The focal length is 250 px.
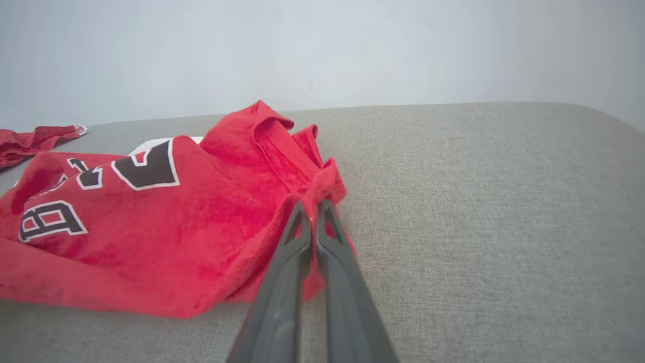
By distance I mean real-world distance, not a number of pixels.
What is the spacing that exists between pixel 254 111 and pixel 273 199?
10.5 centimetres

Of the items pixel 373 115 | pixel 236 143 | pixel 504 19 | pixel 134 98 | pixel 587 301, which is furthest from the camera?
pixel 134 98

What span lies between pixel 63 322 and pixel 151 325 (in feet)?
0.230

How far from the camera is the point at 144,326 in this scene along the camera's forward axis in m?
0.156

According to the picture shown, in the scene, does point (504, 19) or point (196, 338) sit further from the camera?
point (504, 19)

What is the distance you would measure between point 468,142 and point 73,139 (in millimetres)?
638

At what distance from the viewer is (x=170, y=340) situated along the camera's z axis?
14.7 cm

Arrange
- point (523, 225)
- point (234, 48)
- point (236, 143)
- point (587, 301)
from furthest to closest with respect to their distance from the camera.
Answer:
point (234, 48) → point (236, 143) → point (523, 225) → point (587, 301)

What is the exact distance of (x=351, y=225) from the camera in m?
0.190

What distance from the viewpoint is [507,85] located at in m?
0.493

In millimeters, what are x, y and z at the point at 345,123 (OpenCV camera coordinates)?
(30, -107, 336)

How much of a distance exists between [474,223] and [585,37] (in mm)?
543

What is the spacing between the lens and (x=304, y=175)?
19.2cm

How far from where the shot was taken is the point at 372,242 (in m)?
0.178

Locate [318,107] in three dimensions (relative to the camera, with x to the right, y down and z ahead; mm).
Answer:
(-13, -227, 585)

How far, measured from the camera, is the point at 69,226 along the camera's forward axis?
0.597 feet

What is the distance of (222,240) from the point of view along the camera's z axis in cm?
17.4

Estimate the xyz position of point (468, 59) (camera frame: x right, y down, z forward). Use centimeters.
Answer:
(28.6, -28.4, 47.8)

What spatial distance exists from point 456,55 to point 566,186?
395 mm

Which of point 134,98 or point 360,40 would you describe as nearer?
point 360,40

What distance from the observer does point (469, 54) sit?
18.62 inches

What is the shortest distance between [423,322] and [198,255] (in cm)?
15.0

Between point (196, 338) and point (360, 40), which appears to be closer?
point (196, 338)
